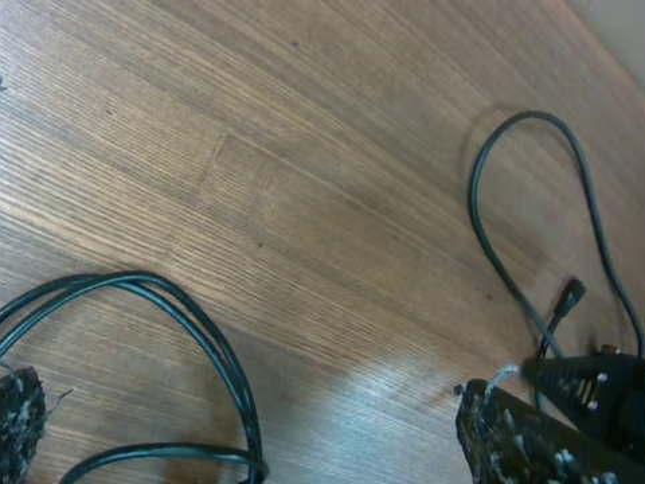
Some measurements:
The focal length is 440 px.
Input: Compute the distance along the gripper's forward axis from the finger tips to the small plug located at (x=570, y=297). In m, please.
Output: approximately 0.261 metres
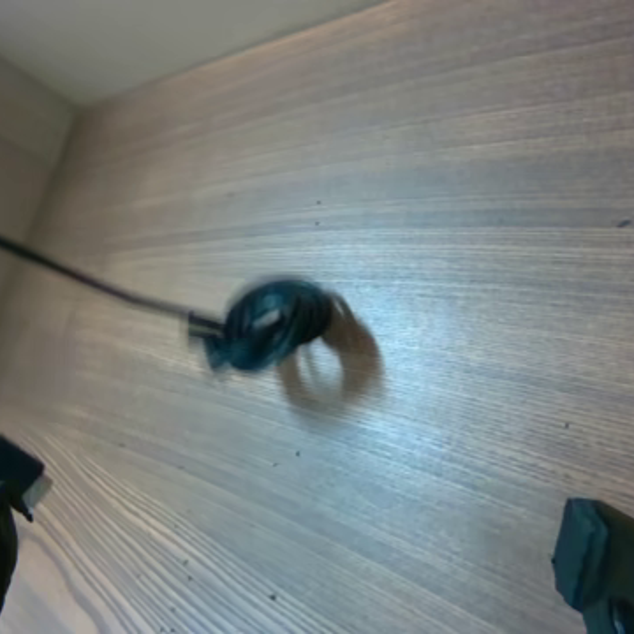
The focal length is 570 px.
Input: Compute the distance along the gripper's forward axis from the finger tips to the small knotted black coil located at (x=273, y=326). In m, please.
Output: approximately 0.300 metres
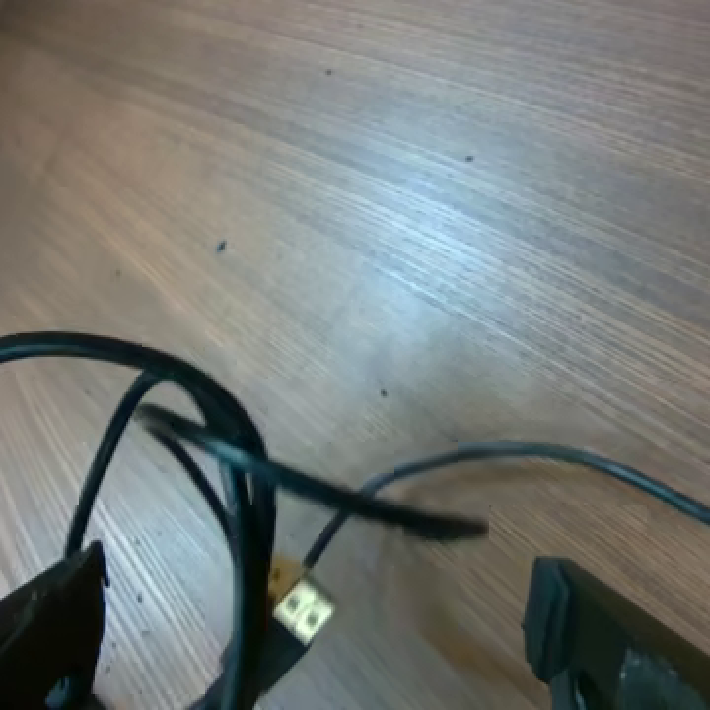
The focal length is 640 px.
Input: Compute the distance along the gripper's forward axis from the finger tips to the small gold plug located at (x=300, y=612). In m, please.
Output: approximately 0.063 metres
